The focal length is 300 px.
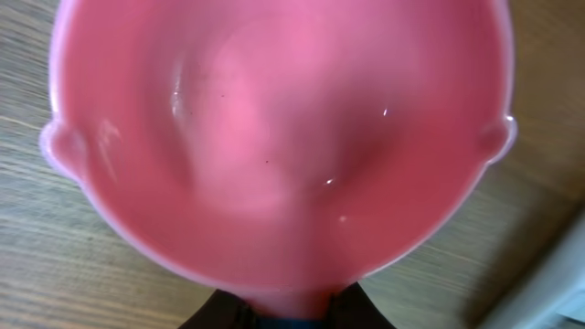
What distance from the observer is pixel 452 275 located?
14.0 centimetres

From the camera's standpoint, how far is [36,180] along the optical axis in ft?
0.323

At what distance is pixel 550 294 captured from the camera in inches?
5.07

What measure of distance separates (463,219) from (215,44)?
122 mm

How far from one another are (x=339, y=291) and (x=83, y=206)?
0.093m

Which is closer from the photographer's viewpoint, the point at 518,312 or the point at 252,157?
the point at 252,157

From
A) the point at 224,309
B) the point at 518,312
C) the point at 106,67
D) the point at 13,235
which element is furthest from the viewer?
the point at 518,312

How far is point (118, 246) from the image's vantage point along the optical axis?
0.365ft

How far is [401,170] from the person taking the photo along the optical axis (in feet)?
0.334

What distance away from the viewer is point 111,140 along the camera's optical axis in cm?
8.8

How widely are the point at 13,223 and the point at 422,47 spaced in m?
0.151

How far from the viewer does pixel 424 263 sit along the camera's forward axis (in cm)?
13.5

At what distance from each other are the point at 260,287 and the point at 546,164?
13.0 cm

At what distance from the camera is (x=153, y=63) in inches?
3.43

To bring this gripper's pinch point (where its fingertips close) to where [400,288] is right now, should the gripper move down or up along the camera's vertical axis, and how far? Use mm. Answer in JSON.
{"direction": "down", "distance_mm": 24}

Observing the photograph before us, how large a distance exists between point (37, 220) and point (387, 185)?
12.3 cm

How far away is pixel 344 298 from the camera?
0.215ft

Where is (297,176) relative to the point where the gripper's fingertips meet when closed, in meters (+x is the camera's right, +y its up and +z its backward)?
(0.003, 0.030, -0.009)

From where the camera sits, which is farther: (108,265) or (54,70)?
(108,265)

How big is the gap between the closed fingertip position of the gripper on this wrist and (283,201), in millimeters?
23

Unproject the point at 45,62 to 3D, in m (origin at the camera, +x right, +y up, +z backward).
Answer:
(-0.073, 0.030, -0.087)

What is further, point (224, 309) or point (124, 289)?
point (124, 289)

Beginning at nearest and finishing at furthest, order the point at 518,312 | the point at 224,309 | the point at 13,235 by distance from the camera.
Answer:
the point at 224,309
the point at 13,235
the point at 518,312

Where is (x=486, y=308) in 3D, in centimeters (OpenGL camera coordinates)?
(10.1, -7.4, -15.3)

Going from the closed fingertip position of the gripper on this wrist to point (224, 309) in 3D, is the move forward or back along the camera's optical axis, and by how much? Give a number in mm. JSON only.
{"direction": "back", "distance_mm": 34}

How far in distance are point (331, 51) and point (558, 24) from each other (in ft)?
0.273

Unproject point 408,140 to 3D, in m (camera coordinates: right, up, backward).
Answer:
(0.039, 0.009, -0.101)
